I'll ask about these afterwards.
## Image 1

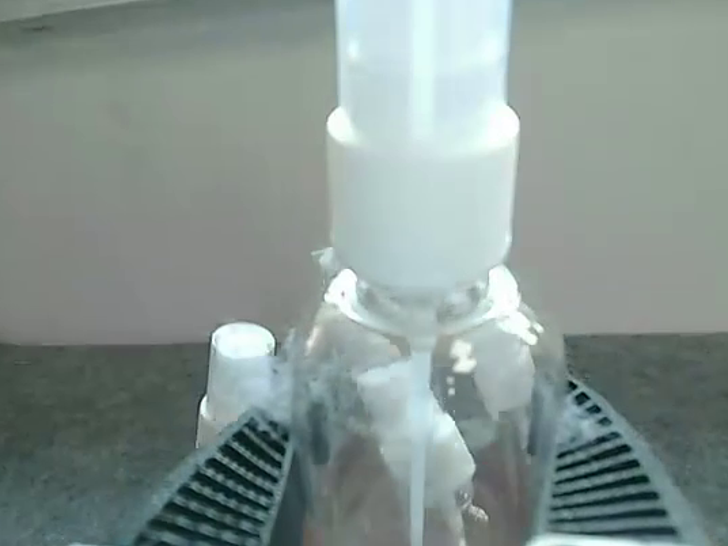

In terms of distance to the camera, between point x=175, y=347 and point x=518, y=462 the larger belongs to point x=175, y=347.
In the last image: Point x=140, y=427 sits 377 mm from the camera.
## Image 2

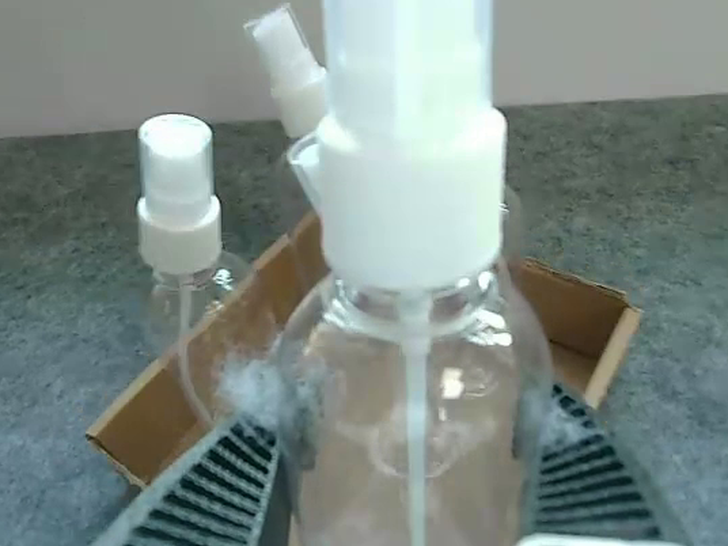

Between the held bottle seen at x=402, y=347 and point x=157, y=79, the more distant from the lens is point x=157, y=79.
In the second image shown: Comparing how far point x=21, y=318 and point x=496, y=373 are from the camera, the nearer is point x=496, y=373.
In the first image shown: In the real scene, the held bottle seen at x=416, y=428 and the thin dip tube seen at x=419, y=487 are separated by 10 mm, point to point.
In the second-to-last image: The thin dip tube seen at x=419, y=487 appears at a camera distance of 84 mm.
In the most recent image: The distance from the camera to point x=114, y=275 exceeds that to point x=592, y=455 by 256 mm.
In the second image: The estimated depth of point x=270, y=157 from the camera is 396 mm.
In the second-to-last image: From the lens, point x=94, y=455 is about 358 mm away.
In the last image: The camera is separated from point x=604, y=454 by 85 mm.
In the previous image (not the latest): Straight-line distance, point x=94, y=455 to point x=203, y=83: 231 mm.
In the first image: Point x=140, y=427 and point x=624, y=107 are 339 mm apart.
